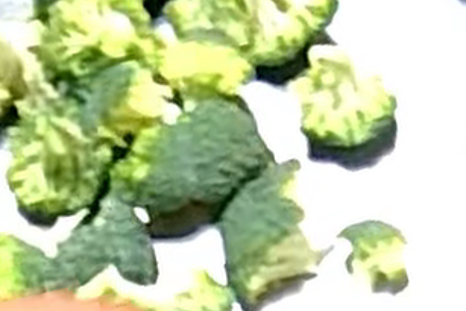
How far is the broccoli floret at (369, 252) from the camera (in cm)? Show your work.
Edge pixels: (374, 220), (374, 292)
True size ≈ 3.5 cm
Apparent size = 292 − 220 = 72 px
Focal length ≈ 1180 px
Depth = focal length × true size / apparent size = 1180 × 3.5 / 72 = 57.4 cm
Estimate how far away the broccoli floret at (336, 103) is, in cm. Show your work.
Edge pixels: (340, 47), (340, 162)
True size ≈ 5.8 cm
Apparent size = 162 − 47 = 115 px
Depth = focal length × true size / apparent size = 1180 × 5.8 / 115 = 59.5 cm
